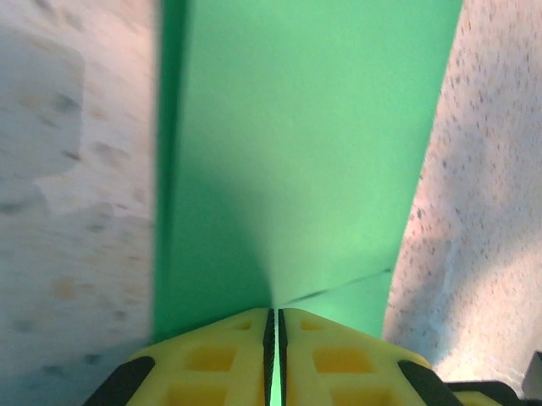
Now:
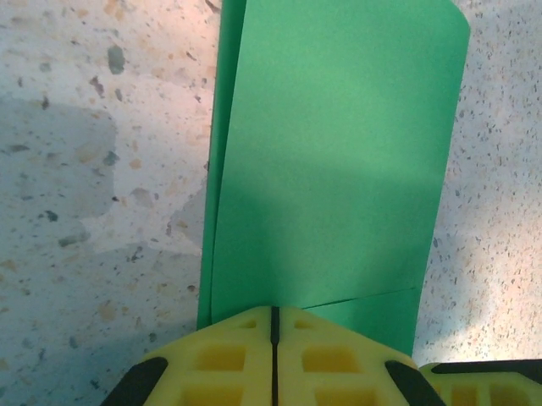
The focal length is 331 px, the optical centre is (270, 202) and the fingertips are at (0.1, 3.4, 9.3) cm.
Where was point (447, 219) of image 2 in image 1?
[432, 190]
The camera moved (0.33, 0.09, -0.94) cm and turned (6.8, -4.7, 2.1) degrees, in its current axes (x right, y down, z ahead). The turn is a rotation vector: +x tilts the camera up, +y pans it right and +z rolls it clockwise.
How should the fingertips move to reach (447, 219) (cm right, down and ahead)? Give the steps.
Same point in image 1: (432, 190)
Lens distortion: small
With the camera's turn undone = (432, 190) rotated by (-6.8, 4.7, -2.1) degrees = (468, 223)
Disparity in x = 468 − 447 = 21 px
Pixels from centre = 468 − 270 = 198 px
Depth = (focal length × move right − pixels from centre × move ahead) ÷ disparity = (331 × 0.33 − 198 × (-0.94)) ÷ 21 = (109.23 − (-186.12)) ÷ 21 = 295.35 ÷ 21 = 14.1 cm
Right of the camera = (x − centre x) × depth ÷ focal length = (447 − 270) × 14.1 ÷ 331 = 7.5 cm
Down from the camera = (y − centre y) × depth ÷ focal length = (219 − 202) × 14.1 ÷ 331 = 0.7 cm
From the fingertips = (right, down, depth) − fingertips = (7.5, 0.7, 14.1) − (0.1, 3.4, 9.3) = (7.4, -2.7, 4.8) cm
Is that point where the fingertips would close? no
